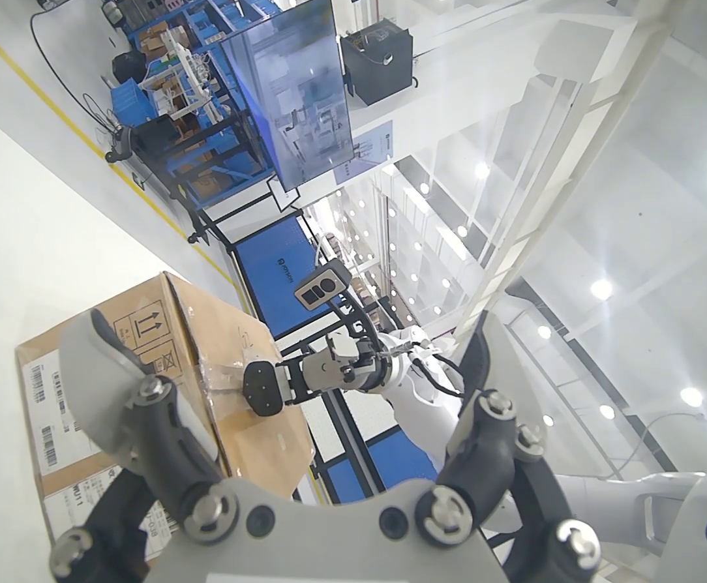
Is the point at [203, 475] farther from the camera than the point at [177, 370], or is it the other way around?
=> the point at [177, 370]
Is the point at [309, 202] farther from the camera than the point at [145, 218], or is it the other way around?
=> the point at [309, 202]
Is the point at [447, 323] farther from the camera than the point at [341, 134], or is it the other way around?
=> the point at [447, 323]
What is the Euclidean distance between the point at [653, 408] and the point at [177, 370] (meters)?
=> about 5.89 meters
Please compute the straight-line distance between the point at [447, 323] and the point at [145, 218]. (in meters)
=> about 5.34 meters
Range to the point at [653, 408] (meters)?
=> about 4.13 meters
The point at [341, 134] and the point at [203, 475]: distance (meters)?
=> about 3.19 meters
